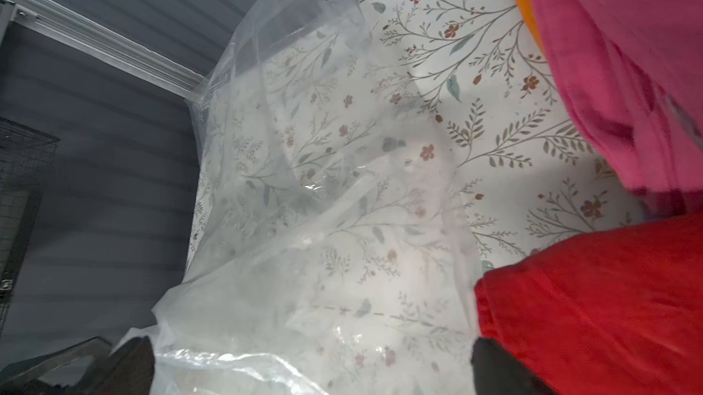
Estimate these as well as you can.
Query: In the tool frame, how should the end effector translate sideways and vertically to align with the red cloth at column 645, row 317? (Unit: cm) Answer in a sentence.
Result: Move 15.3 cm to the right and 3.6 cm down.
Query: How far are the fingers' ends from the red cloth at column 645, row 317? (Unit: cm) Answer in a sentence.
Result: I estimate 16.5 cm.
